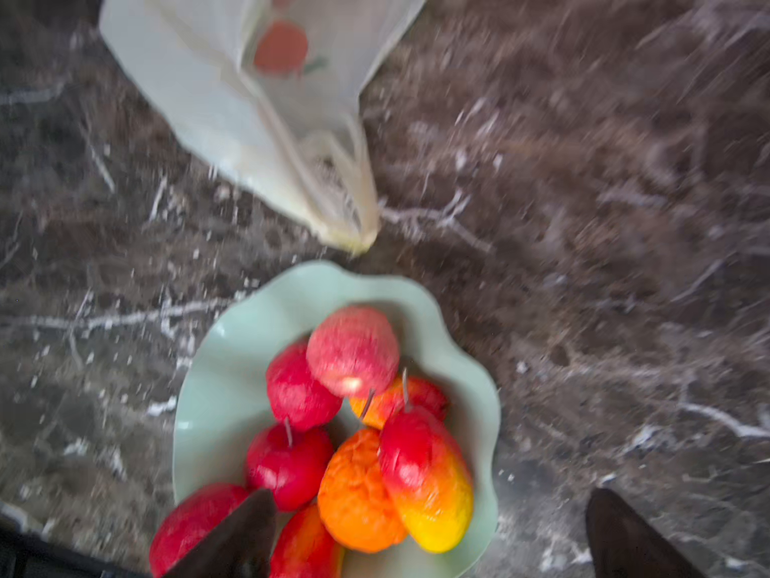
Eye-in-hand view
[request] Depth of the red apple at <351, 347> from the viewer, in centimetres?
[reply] 20.6 centimetres.
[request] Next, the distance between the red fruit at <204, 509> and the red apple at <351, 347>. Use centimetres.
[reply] 13.0 centimetres.
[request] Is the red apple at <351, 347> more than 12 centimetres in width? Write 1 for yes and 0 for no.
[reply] 0
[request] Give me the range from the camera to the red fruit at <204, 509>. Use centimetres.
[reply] 20.8 centimetres.
